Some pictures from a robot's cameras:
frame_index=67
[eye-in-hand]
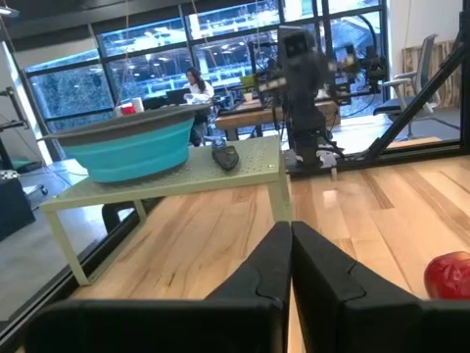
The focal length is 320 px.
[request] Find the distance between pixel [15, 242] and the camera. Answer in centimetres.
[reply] 301.1
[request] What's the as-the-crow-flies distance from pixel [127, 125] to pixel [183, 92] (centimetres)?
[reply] 392.4
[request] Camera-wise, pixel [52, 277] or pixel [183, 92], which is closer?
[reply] pixel [52, 277]
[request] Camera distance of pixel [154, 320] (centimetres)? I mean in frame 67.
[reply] 3.5
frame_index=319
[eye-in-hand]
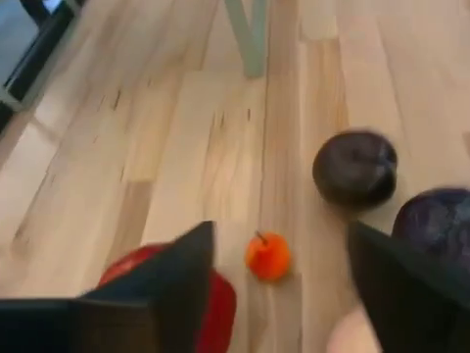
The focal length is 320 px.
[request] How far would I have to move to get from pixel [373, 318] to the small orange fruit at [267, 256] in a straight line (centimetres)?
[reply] 12.2
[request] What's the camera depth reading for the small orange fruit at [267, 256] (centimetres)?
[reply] 20.5
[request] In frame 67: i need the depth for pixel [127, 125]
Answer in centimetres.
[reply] 37.9
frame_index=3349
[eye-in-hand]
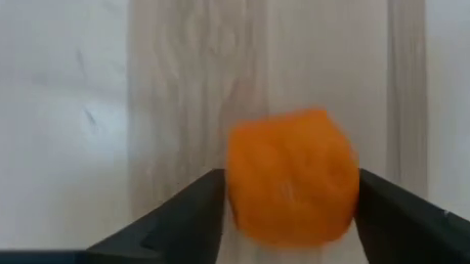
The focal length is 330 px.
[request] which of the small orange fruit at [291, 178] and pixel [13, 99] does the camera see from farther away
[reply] pixel [13, 99]
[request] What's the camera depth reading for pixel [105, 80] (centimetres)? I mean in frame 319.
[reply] 40.8
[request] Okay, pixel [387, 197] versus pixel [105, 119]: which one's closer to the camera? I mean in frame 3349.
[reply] pixel [387, 197]
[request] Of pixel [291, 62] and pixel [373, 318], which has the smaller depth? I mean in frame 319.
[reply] pixel [373, 318]
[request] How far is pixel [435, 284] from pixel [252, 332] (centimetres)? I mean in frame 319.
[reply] 16.9
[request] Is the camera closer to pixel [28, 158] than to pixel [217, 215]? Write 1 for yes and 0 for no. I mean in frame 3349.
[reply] 0
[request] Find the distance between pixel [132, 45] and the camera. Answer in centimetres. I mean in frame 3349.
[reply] 11.4
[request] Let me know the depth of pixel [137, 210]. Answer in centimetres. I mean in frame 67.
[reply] 66.6
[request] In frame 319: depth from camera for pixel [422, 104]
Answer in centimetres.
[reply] 26.7
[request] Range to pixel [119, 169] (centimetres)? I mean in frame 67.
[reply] 42.1
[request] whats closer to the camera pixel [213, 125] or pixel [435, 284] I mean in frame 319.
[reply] pixel [435, 284]
